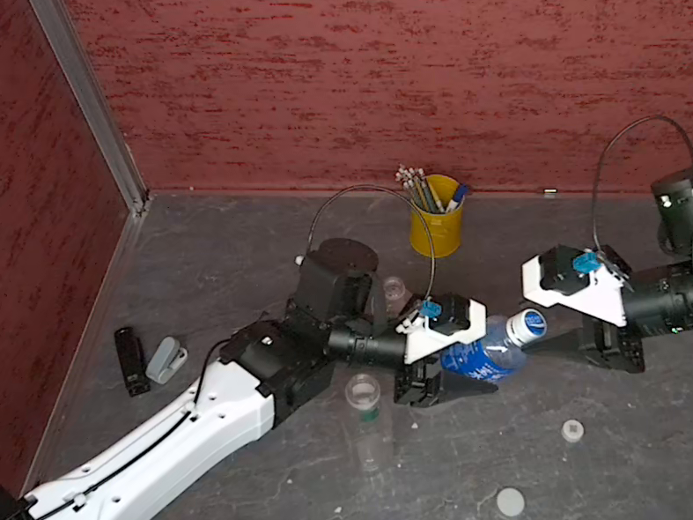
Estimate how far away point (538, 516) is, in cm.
85.7
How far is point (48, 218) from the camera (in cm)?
97.9
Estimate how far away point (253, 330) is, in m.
0.576
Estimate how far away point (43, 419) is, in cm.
98.4
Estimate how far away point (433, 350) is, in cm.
60.4
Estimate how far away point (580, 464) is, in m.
0.900
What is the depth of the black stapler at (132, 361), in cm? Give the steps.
Endpoints: (124, 326), (141, 396)
True size ≈ 11.2 cm
Size in the image = sqrt((141 - 124)^2 + (396 - 326)^2) = 72 px
Focal length ≈ 640 px
Distance = focal length * true size / size in the image = 640 * 11.2 / 72 = 99.6 cm
